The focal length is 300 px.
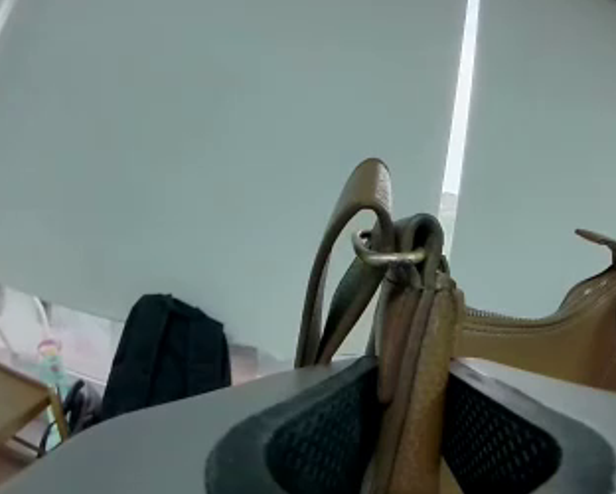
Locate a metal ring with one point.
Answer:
(391, 259)

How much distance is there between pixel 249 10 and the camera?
0.745 m

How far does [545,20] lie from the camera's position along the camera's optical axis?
69.8 cm

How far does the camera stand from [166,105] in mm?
778

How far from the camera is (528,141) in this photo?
0.750m

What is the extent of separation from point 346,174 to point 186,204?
0.431 metres

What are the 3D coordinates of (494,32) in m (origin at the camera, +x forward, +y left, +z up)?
(0.719, -0.594, 0.746)

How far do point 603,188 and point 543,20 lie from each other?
73.5cm

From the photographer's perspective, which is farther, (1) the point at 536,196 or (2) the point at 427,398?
(1) the point at 536,196

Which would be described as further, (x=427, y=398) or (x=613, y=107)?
(x=613, y=107)

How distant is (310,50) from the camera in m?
0.753

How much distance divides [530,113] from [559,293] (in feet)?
2.162

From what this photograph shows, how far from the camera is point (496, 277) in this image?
791 mm

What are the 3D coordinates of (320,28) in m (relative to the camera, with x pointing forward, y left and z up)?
(0.745, 0.000, 0.628)

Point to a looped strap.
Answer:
[354,228]

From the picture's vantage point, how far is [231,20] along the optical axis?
29.52 inches

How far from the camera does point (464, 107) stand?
753 mm

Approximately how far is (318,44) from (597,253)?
1.241 metres
